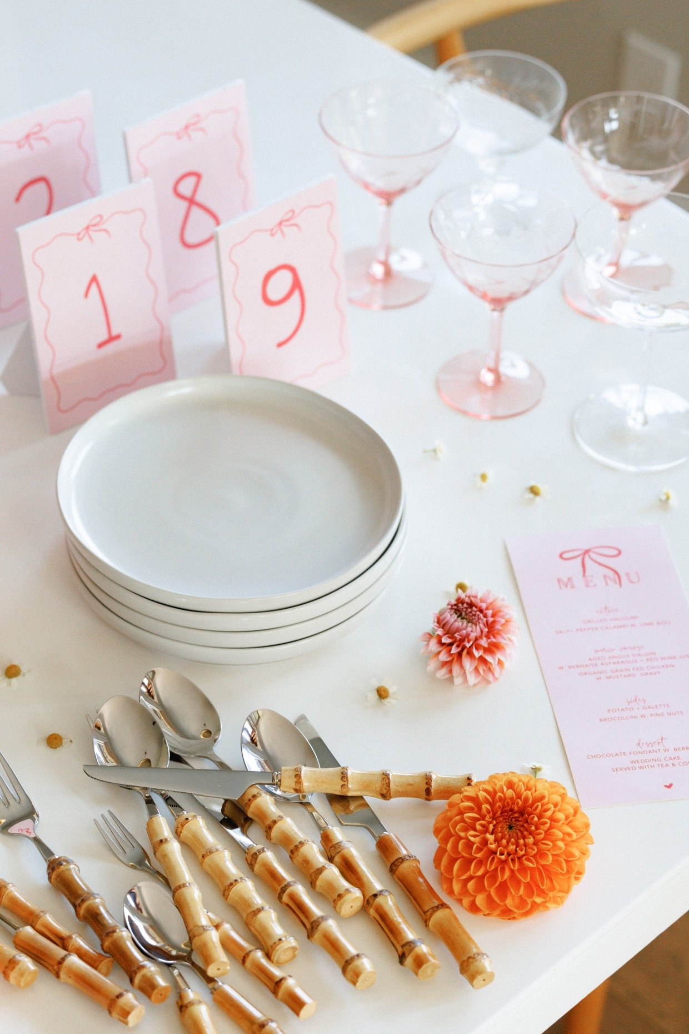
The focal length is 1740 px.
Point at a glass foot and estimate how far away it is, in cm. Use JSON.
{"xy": [484, 396], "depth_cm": 118.9}
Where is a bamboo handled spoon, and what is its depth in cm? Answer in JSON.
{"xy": [195, 742], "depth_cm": 97.1}
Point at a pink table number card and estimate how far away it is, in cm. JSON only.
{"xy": [96, 302], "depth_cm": 112.3}
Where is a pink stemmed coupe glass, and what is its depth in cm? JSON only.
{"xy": [497, 275], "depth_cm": 111.8}
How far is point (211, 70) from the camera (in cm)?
151.2
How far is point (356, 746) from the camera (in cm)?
98.2
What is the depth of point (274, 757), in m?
0.966
